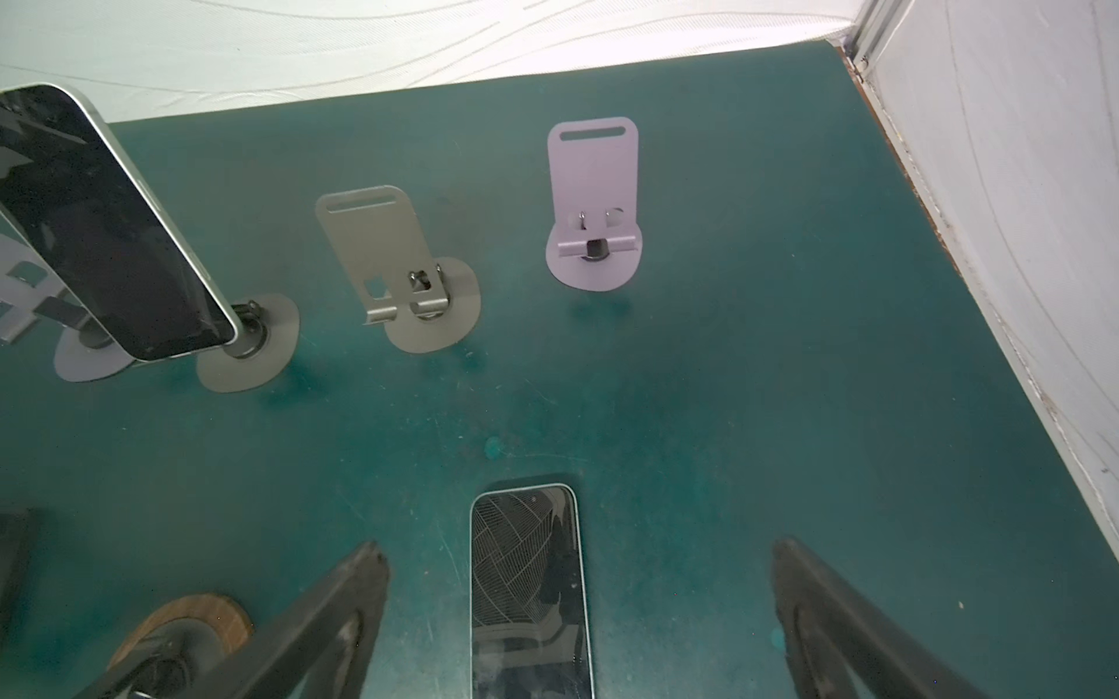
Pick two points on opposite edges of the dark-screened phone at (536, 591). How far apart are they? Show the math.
Actual size ~ 7.2 cm
Endpoints: (470, 593), (585, 590)
Apparent size = sqrt((585 - 470)**2 + (593 - 590)**2) = 115 px
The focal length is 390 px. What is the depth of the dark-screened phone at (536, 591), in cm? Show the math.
Depth = focal length * actual size / apparent size = 390 * 7.2 / 115 = 24.4 cm
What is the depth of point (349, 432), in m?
0.294
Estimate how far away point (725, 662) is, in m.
0.230
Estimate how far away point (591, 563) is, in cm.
25.4
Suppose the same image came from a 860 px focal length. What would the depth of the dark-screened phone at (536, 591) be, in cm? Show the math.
Depth = focal length * actual size / apparent size = 860 * 7.2 / 115 = 53.8 cm
